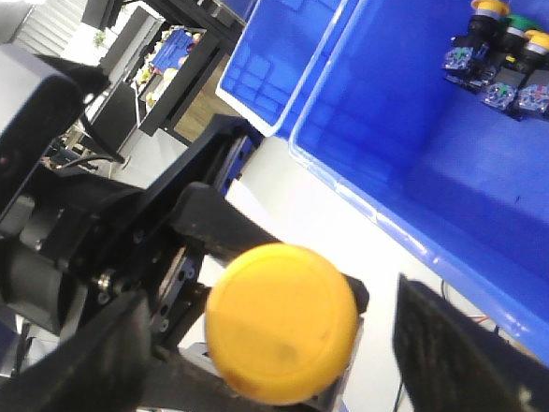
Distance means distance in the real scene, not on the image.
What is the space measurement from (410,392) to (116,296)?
0.108m

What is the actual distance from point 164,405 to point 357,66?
435mm

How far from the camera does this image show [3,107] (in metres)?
0.139

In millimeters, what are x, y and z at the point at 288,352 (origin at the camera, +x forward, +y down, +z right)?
(107, 33, 3)

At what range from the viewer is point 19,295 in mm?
179

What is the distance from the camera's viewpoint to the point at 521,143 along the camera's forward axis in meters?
0.455

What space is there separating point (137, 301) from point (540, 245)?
0.391 m

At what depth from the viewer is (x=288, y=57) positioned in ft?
3.271

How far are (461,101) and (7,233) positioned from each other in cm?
50.2

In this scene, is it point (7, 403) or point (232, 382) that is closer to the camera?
point (7, 403)

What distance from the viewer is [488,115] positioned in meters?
0.501

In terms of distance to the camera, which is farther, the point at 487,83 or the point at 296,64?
the point at 296,64

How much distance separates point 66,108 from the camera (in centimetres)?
15.5

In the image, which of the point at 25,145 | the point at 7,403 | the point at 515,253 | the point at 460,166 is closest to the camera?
the point at 7,403

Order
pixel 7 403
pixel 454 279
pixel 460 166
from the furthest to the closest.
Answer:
1. pixel 460 166
2. pixel 454 279
3. pixel 7 403

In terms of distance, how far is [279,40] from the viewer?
979mm

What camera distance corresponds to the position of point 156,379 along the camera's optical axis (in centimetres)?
15.4

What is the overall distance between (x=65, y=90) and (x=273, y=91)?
0.887m

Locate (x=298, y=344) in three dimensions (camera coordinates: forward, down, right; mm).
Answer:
(107, 32, 6)

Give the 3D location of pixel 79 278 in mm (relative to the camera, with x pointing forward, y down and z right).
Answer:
(163, 26, -69)

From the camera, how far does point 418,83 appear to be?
53.5 centimetres

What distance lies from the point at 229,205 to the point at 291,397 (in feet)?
0.273
